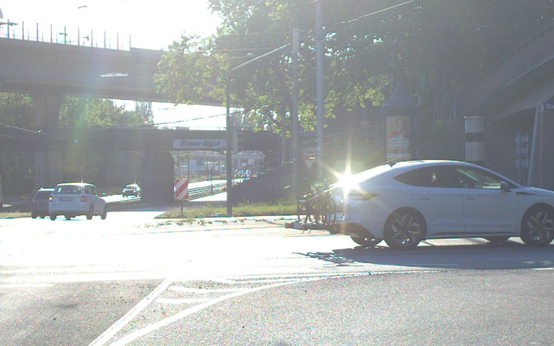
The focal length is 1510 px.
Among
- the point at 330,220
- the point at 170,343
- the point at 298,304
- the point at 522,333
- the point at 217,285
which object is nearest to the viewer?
the point at 170,343

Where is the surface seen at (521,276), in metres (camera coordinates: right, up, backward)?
(3.40, -1.44, -20.91)

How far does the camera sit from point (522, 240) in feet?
90.7

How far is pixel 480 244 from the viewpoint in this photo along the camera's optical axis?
2867 centimetres

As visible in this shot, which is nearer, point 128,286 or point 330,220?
point 128,286

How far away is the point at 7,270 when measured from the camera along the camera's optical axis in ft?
73.9

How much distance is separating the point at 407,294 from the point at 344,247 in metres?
9.58

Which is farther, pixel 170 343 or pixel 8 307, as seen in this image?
pixel 8 307

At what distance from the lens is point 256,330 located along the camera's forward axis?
14.3m

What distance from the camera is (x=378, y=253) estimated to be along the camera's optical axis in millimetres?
25890

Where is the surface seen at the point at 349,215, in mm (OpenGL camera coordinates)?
(1273, -745, -26574)

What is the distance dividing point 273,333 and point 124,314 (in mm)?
2383

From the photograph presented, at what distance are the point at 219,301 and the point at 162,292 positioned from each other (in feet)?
4.97

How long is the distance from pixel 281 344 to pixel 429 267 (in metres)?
9.74

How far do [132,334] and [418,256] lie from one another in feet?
38.6

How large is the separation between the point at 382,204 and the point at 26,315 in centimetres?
1143

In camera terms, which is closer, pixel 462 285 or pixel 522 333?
pixel 522 333

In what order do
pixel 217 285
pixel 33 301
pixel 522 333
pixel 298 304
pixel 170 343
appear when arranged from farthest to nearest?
pixel 217 285 > pixel 33 301 > pixel 298 304 > pixel 522 333 > pixel 170 343

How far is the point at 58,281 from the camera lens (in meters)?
20.1

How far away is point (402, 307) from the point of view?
1649 cm

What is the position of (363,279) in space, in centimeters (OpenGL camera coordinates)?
(116, -143, -2035)

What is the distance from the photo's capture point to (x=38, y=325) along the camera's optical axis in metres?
15.0

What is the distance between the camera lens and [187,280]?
2015cm
